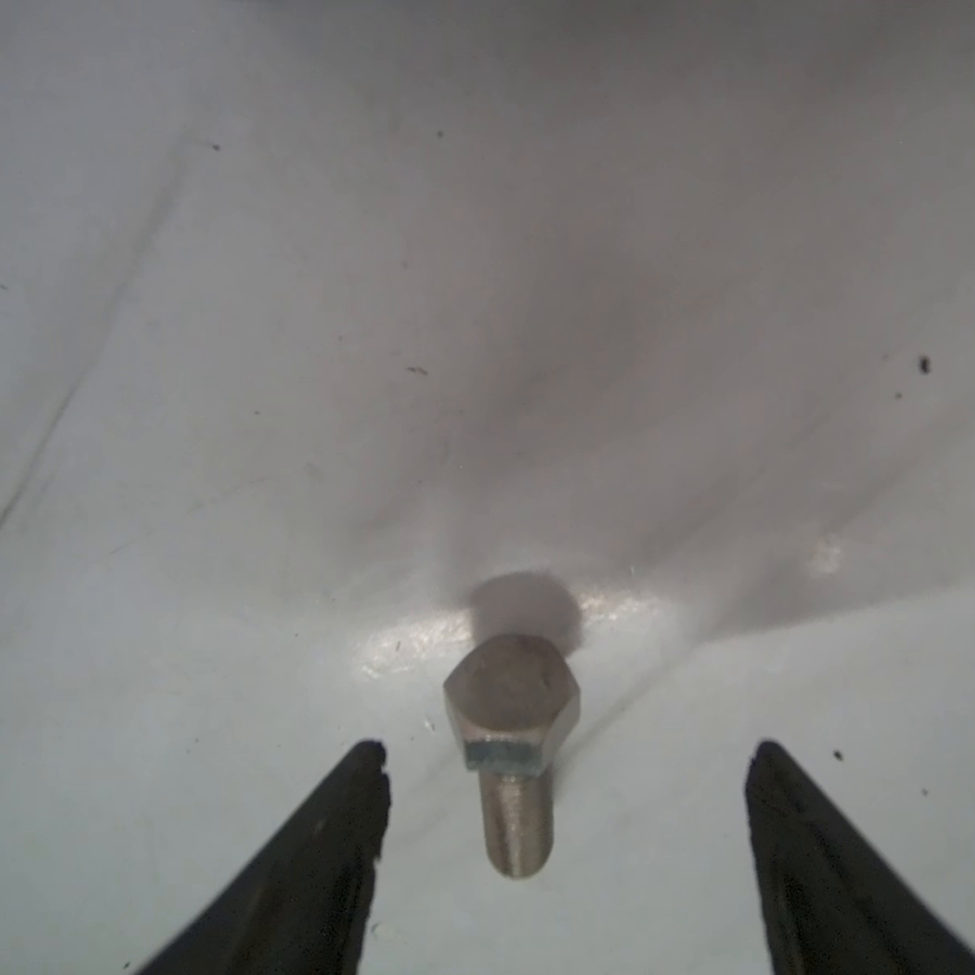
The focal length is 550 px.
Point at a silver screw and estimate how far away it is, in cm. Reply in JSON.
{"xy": [509, 688], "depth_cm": 10.4}
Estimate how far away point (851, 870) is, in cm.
6.6
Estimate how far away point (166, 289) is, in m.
0.098
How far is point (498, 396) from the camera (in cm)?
10.2
